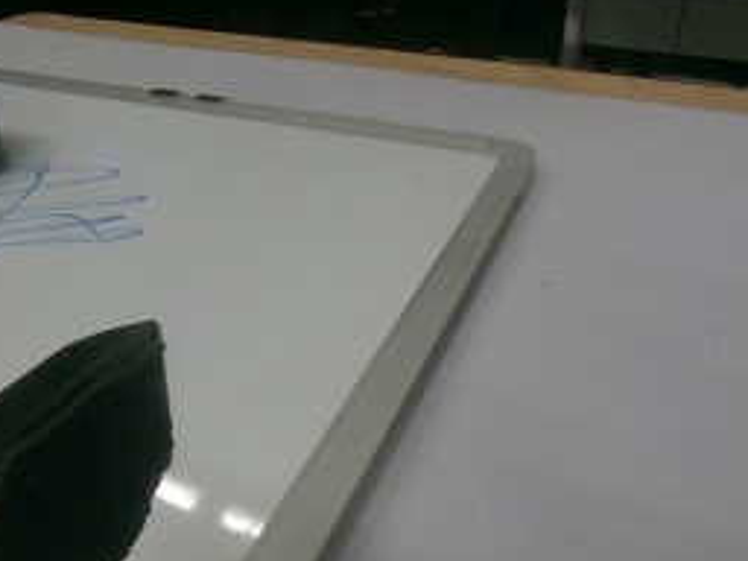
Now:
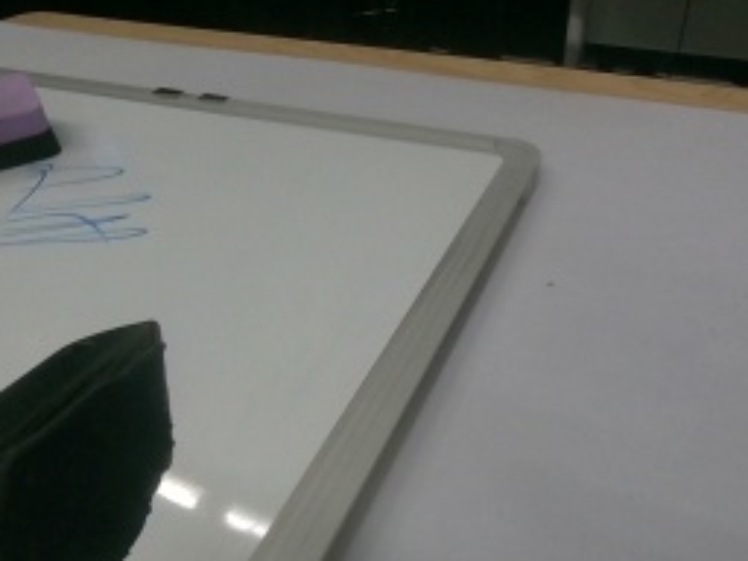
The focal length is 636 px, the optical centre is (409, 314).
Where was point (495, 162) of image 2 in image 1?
[490, 162]
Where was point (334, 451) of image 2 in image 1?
[329, 450]
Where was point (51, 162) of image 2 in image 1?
[45, 162]
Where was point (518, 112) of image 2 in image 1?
[514, 113]
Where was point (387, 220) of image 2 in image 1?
[382, 221]
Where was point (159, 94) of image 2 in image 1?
[155, 95]
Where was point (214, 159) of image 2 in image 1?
[211, 160]
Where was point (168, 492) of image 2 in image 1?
[164, 492]
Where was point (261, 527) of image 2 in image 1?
[256, 527]
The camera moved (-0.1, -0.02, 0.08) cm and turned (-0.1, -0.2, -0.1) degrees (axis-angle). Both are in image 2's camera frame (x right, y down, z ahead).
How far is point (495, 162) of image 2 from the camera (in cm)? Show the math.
Match in image 1: (490, 162)
Lens distortion: small
Without the rotation = (490, 162) rotated by (0.1, 0.2, 0.1) degrees = (493, 161)
Disparity in x = 493 − 495 = -2 px, too small to triangulate
Depth ≈ 31.2 cm
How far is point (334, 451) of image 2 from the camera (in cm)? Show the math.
Match in image 1: (329, 450)
Lens distortion: small
Without the rotation = (329, 450) rotated by (0.1, 0.2, 0.1) degrees = (331, 449)
Disparity in x = 331 − 334 = -3 px, too small to triangulate
Depth ≈ 18.0 cm
